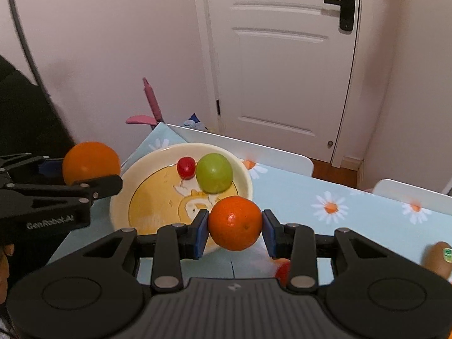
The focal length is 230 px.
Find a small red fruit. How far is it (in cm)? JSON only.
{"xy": [186, 165], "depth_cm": 34.5}
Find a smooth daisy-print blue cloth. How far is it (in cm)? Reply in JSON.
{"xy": [405, 228], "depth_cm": 25.6}
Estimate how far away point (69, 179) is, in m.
0.167
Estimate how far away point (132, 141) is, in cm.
94.4
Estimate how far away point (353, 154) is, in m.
1.263
